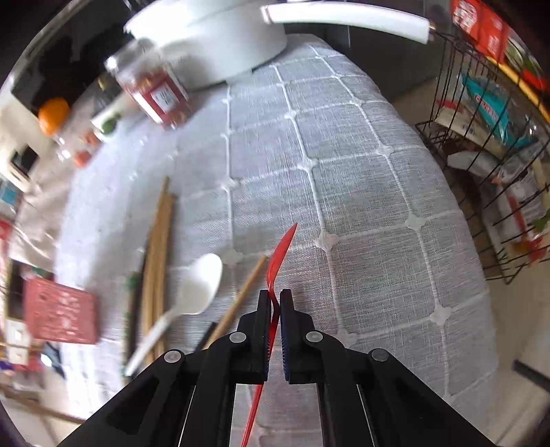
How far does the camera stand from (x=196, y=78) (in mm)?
218

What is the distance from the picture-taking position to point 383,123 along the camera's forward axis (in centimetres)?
16.4

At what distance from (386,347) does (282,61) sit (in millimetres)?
368

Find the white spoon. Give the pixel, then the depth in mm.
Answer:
(203, 285), 152 mm

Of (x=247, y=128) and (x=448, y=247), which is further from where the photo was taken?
(x=247, y=128)

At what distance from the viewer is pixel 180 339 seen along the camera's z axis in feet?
0.497

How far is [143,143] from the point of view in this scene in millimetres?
250

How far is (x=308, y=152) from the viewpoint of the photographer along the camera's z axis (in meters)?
0.174

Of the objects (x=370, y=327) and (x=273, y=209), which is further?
(x=273, y=209)

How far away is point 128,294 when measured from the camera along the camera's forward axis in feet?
0.575

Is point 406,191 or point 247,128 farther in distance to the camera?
point 247,128

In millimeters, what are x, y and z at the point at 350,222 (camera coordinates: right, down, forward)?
(54, -14, 148)

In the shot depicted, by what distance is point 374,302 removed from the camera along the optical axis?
0.416 feet

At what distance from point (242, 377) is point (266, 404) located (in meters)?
0.089

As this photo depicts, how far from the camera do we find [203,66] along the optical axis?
0.202 m

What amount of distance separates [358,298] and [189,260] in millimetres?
138

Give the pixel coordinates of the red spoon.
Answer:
(281, 254)

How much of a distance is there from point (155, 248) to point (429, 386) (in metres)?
0.256

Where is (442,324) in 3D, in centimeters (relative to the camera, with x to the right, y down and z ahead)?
(11.5, 5.7, 10.5)
